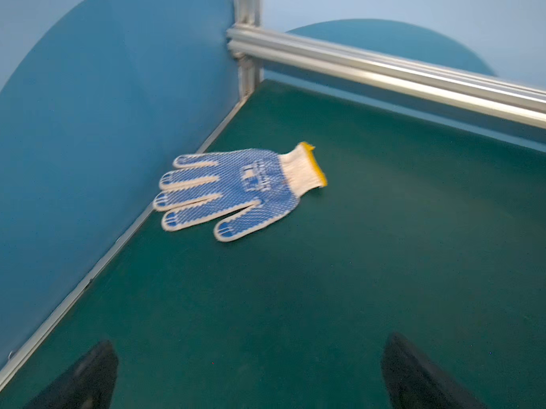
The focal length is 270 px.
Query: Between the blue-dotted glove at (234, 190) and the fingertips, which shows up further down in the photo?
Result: the fingertips
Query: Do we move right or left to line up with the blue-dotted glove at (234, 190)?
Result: left
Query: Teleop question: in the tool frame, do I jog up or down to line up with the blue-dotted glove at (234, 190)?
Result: down
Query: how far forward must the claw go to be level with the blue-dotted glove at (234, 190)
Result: roughly 0.233 metres
